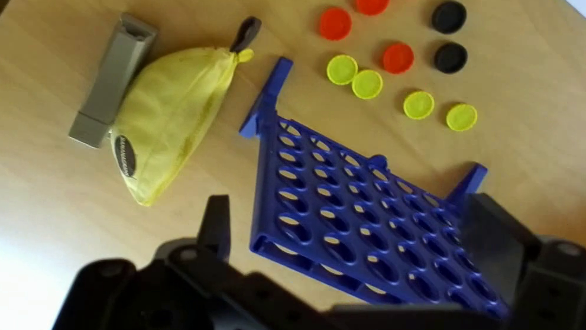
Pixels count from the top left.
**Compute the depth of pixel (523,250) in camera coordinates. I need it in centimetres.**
12.9 cm

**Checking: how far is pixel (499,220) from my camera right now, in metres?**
0.139 m

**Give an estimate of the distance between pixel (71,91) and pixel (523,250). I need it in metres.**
0.474 m

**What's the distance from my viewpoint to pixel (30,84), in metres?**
0.464 m

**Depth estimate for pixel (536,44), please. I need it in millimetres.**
456 mm

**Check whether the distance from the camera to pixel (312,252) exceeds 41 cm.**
nope

